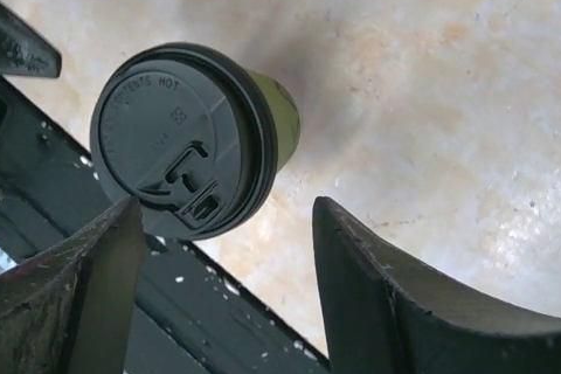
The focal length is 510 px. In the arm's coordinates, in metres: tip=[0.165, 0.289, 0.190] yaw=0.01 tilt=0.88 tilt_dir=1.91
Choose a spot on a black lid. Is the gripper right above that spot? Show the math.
Black lid: at (184, 127)
Going straight down, the gripper lands at: (336, 156)
Error right in the image ≈ -0.043 m
Error up in the image ≈ 0.020 m
Image right, in the arm's axes = (cos(yaw), sin(yaw)) = (cos(0.01), sin(0.01)) = (1.000, 0.010)
Image up, in the arm's axes = (-sin(yaw), cos(yaw)) = (-0.010, 1.000)
Move = error right * image right + error up * image up = -0.043 * (1.000, 0.010) + 0.020 * (-0.010, 1.000) = (-0.043, 0.020) m
Target = tip + move = (0.165, 0.289) + (-0.043, 0.020) = (0.122, 0.309) m
Distance to move = sqrt((-0.043)^2 + 0.020^2) = 0.047 m
Lined up (within 0.02 m)? 0.047 >= 0.02, so no
